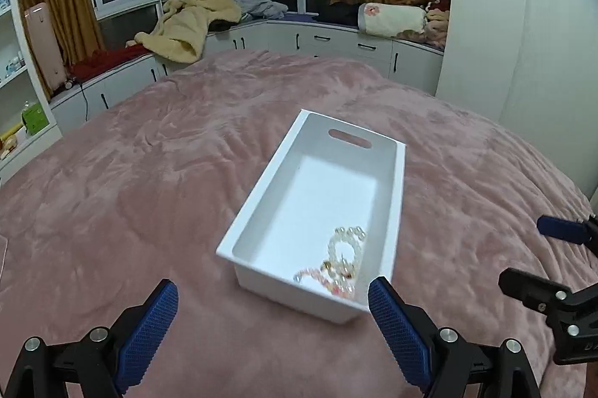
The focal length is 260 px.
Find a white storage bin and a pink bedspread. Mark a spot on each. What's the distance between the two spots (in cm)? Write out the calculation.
White storage bin: pixel (264, 194), depth ≈ 32.1 cm
Pink bedspread: pixel (140, 181), depth ≈ 46.4 cm
Offset across the image ≈ 24.8 cm
Depth offset = 46.4 - 32.1 = 14.3 cm
Straight-line distance = √(offset across the image² + depth offset²) = √(24.8² + 14.3²) = 28.6 cm
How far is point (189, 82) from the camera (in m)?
0.879
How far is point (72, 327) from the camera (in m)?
0.283
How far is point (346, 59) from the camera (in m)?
0.778
